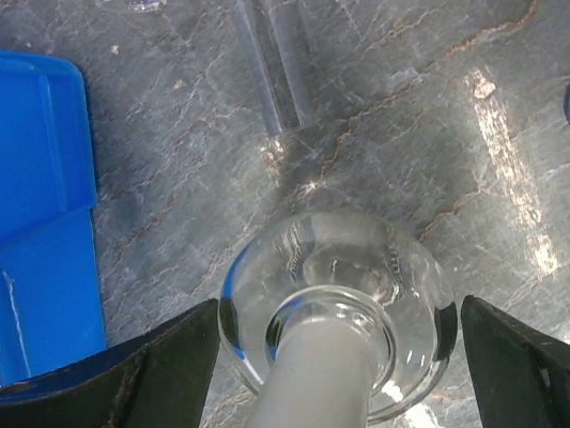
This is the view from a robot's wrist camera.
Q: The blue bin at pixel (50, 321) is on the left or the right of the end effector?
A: left
